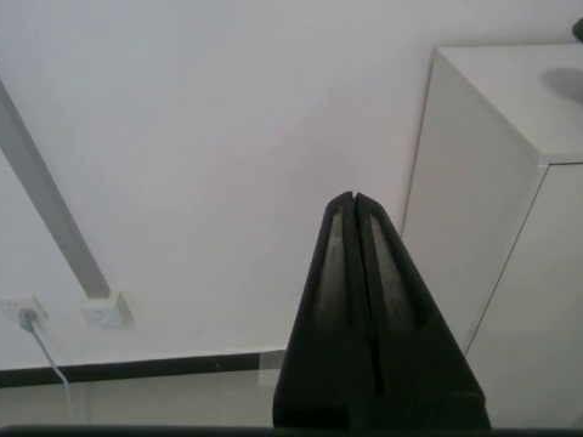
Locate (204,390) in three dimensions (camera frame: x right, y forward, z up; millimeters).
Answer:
(-196, 911, -392)

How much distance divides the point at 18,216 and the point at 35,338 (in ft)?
1.026

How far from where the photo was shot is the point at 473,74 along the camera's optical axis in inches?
15.83

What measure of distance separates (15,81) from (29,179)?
132 mm

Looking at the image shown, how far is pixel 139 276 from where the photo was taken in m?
0.728

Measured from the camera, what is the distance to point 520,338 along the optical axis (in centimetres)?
41.5

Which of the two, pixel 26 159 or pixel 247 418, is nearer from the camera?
pixel 26 159

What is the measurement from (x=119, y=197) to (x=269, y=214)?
0.226 metres

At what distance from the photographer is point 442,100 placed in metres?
0.464

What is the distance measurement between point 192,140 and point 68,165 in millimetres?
181

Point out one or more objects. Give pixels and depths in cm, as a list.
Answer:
- cabinet (566,255): 32.8 cm

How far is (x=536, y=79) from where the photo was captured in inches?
14.98

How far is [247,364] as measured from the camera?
0.922 m

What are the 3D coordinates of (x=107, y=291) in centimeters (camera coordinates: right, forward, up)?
(-33.3, 74.4, -13.4)

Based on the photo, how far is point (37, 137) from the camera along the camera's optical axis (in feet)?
1.820

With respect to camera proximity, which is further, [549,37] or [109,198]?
[109,198]

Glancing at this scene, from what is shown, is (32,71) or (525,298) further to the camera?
(32,71)

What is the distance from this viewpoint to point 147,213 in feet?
2.091
